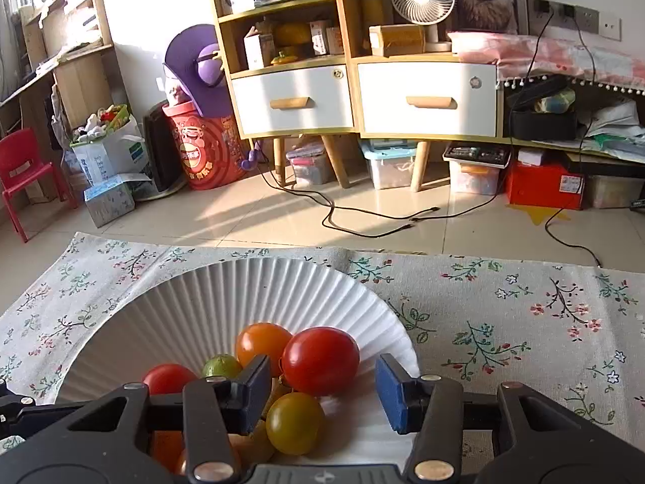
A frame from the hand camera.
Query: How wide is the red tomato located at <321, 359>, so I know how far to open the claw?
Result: 3.6 cm
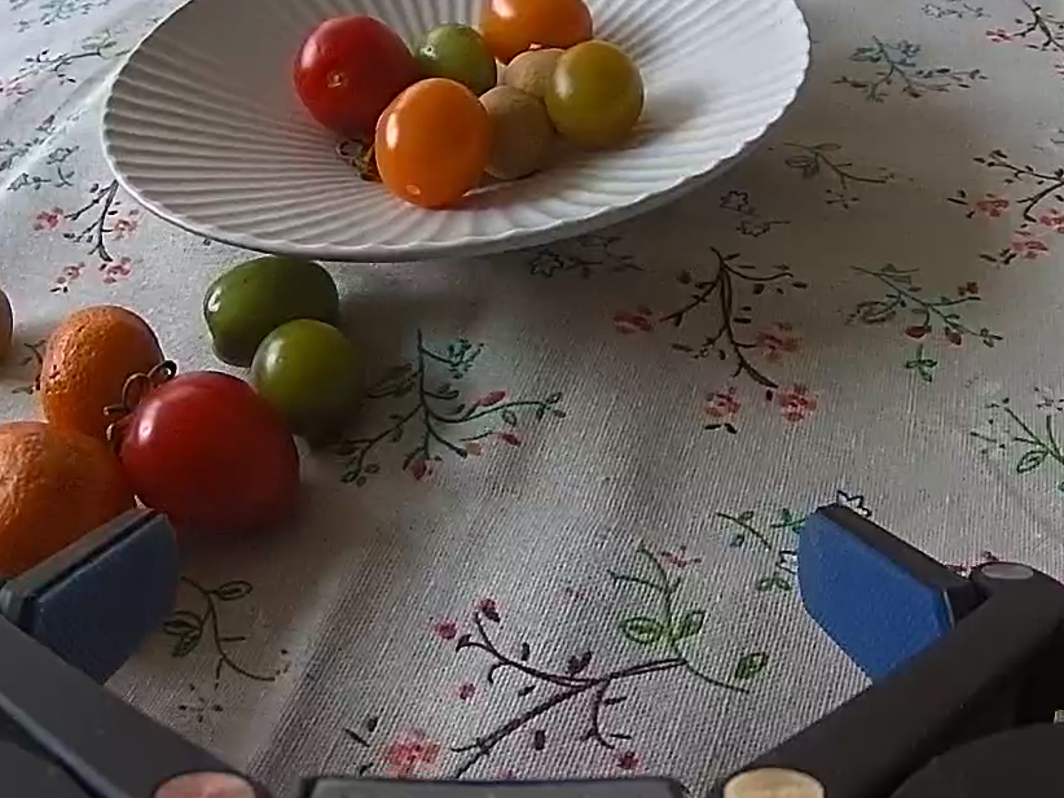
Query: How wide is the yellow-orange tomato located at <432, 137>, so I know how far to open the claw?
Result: 3.2 cm
